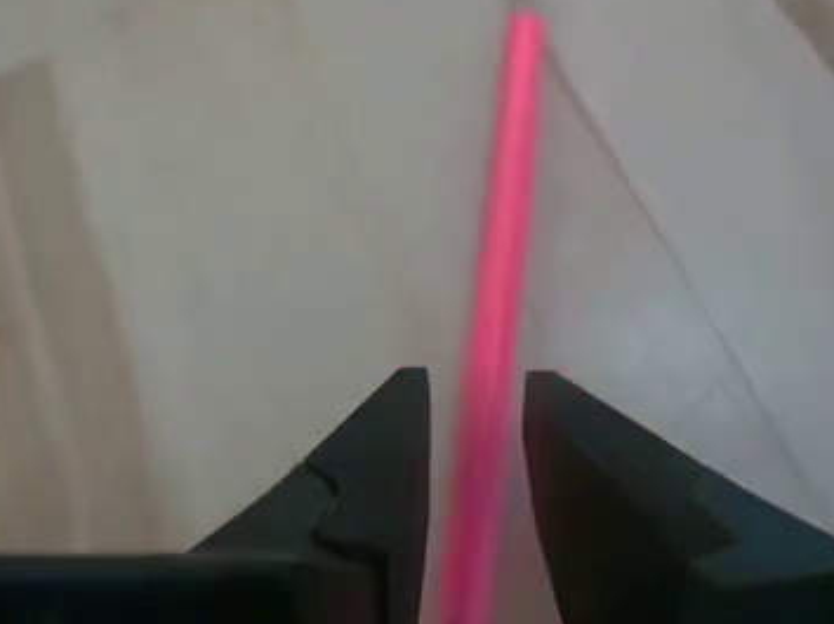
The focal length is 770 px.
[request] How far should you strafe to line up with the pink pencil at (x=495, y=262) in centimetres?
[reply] right: 0.5 cm
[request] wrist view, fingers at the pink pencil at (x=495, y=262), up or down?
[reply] up
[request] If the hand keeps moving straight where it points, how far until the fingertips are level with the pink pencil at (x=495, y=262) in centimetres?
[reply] 2.8 cm
